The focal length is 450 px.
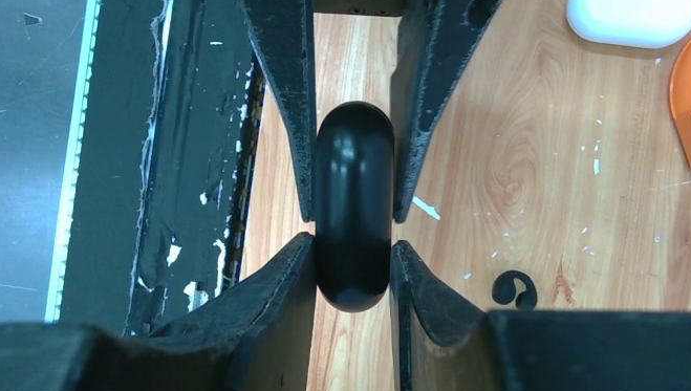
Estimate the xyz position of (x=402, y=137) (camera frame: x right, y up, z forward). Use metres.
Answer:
(0.018, 0.018, 0.143)

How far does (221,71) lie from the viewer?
30.5cm

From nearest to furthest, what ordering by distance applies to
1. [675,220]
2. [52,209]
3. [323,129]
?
[323,129], [675,220], [52,209]

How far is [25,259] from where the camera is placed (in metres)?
0.335

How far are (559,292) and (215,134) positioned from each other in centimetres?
24.0

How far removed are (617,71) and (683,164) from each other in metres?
0.065

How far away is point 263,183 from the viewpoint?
30.0 centimetres

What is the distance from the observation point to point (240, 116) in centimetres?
30.3

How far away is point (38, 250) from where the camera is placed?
1.091ft

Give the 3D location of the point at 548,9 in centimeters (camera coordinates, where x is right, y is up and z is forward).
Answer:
(12.2, 11.2, 26.1)

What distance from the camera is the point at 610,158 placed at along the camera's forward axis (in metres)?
0.255

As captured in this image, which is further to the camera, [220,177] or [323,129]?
[220,177]

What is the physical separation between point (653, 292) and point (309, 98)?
0.240 meters

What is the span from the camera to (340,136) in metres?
0.131

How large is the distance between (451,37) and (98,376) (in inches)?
4.22

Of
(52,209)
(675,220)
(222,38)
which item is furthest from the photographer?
(52,209)

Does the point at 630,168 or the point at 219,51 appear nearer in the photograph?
the point at 630,168

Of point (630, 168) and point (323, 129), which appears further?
point (630, 168)

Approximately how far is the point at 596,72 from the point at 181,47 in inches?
10.45

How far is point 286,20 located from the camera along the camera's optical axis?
113 millimetres

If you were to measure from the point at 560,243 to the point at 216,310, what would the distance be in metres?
0.232

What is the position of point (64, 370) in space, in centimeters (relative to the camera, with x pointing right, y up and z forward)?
(-2.1, -1.3, 3.5)

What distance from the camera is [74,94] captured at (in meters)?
0.325
